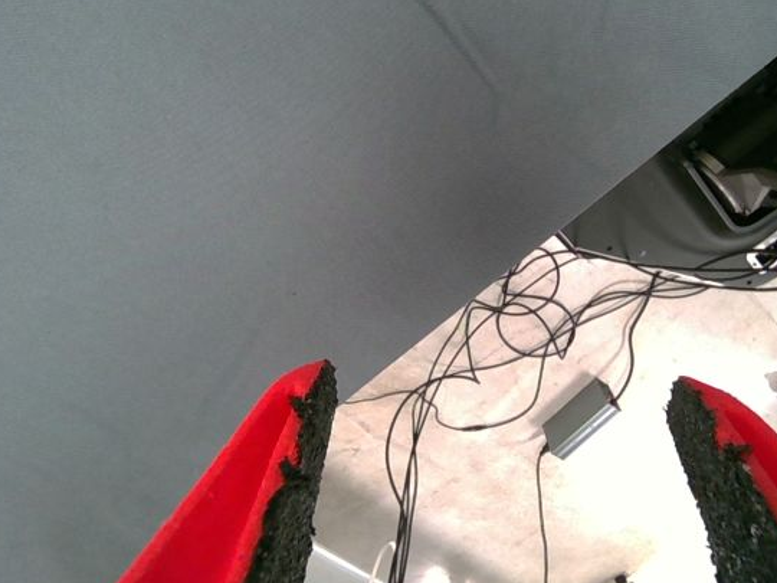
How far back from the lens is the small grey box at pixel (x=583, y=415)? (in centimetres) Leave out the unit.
143.8
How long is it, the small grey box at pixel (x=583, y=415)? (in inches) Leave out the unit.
8.8
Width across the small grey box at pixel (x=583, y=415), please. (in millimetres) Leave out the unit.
96
